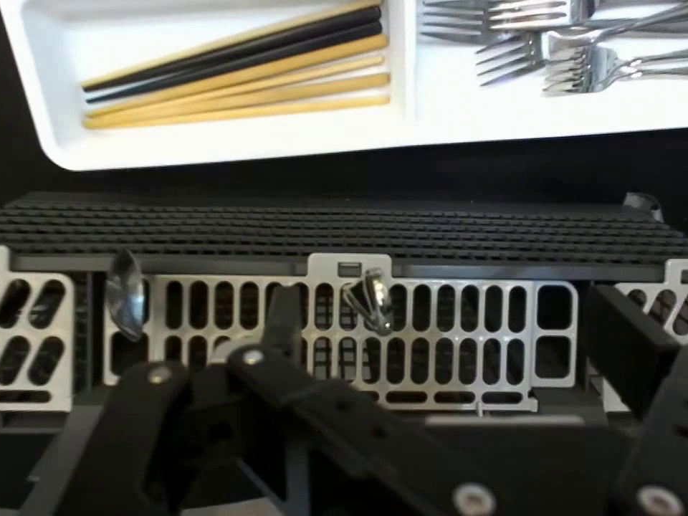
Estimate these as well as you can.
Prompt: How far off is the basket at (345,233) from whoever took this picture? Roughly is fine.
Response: 315 mm

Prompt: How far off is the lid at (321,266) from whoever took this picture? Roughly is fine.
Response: 260 mm

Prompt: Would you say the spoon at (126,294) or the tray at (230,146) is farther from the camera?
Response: the tray

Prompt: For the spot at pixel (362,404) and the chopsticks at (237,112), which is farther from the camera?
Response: the chopsticks at (237,112)

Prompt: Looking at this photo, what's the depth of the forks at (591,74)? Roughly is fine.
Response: 344 mm

